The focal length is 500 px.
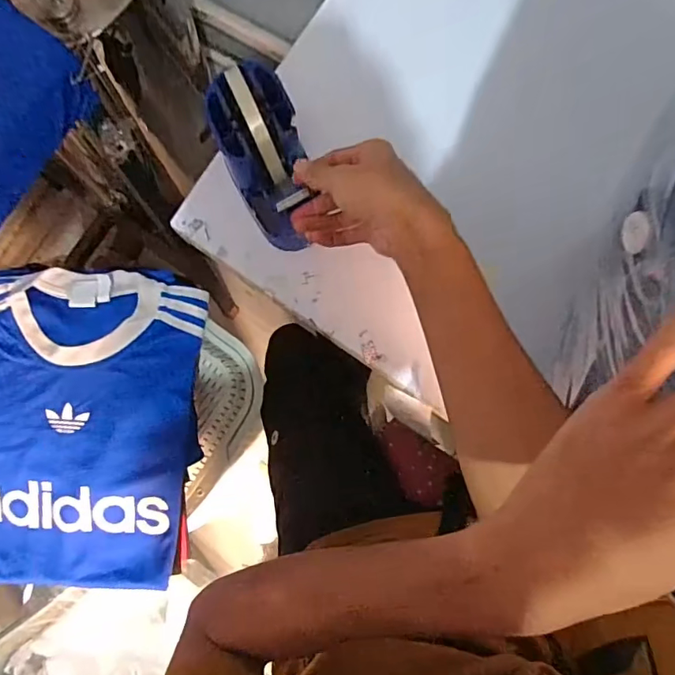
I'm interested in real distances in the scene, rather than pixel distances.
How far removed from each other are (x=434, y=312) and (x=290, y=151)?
0.735ft

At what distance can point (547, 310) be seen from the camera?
47.6 cm

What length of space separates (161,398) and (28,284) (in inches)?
7.84

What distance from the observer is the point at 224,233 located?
55.4 cm

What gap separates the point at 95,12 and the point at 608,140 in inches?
31.11

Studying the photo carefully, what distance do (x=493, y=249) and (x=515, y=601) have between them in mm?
365

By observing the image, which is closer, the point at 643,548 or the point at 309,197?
the point at 643,548

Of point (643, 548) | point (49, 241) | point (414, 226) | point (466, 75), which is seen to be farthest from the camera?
point (49, 241)

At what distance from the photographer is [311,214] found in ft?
1.543

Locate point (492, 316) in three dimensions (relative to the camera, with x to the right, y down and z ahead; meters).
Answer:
(0.100, -0.008, 0.360)

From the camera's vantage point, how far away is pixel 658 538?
0.188m

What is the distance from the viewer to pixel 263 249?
0.549 meters

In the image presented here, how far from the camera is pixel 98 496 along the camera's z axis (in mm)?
500

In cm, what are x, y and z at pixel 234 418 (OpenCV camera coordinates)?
(-14.8, 11.7, 67.1)

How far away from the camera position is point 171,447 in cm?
53.4

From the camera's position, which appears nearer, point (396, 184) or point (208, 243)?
point (396, 184)

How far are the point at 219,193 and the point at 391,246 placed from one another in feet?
0.833

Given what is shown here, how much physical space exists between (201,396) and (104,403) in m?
0.155

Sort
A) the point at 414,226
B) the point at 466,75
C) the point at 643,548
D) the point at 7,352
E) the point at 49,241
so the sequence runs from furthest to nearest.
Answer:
1. the point at 49,241
2. the point at 466,75
3. the point at 7,352
4. the point at 414,226
5. the point at 643,548

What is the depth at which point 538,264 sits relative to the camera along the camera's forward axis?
19.01 inches

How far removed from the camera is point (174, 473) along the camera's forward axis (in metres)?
0.530

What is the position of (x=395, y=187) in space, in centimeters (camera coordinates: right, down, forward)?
(3.6, -9.9, 38.9)

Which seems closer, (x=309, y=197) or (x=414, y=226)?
(x=414, y=226)
